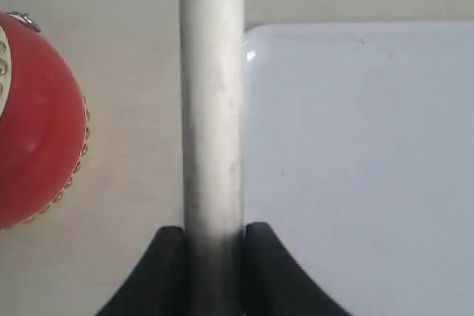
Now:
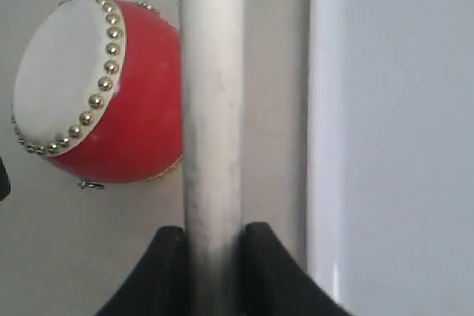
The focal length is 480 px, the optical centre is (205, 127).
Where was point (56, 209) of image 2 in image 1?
out of view
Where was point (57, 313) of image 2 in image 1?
out of view
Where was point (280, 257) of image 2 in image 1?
on the gripper
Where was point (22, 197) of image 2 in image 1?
out of view
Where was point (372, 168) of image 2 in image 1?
hidden
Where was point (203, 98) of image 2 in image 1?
moved
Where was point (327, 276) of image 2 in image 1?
out of view
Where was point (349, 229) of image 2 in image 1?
hidden
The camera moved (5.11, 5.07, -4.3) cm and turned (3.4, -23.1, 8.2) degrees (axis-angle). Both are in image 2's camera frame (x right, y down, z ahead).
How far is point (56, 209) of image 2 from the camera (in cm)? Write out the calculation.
In image 1: out of view, so can't triangulate
Estimated depth ≈ 46.8 cm
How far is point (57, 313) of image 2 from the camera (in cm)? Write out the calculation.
In image 1: out of view, so can't triangulate
Estimated depth ≈ 42.7 cm
